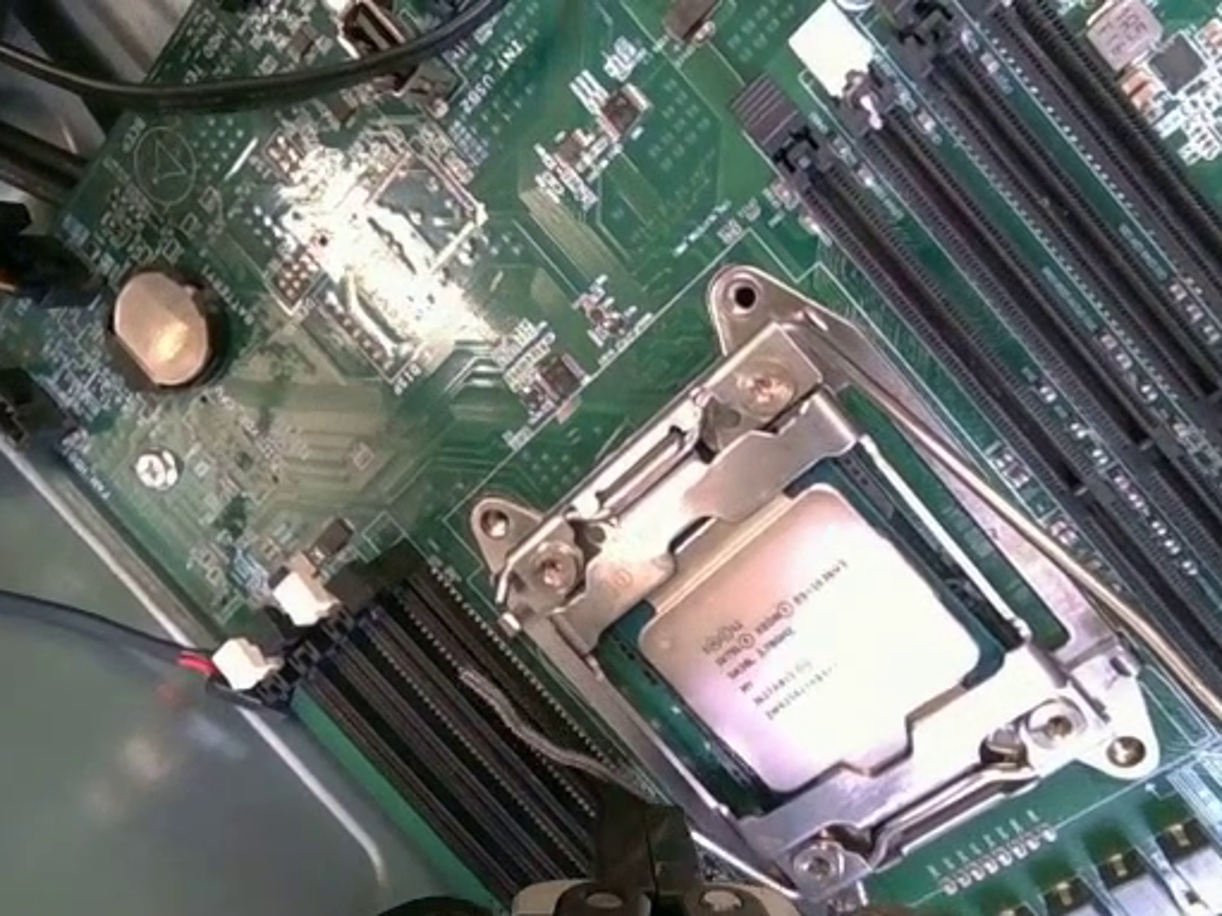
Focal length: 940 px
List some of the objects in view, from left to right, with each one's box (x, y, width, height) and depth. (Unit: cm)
silver screw: [134, 450, 45, 40]; 18.4 cm
white cable connector: [213, 639, 69, 52]; 17.2 cm
white cable connector: [270, 555, 70, 74]; 16.4 cm
metal CPU socket: [641, 486, 339, 308]; 15.2 cm
silver screw: [1107, 737, 41, 31]; 15.2 cm

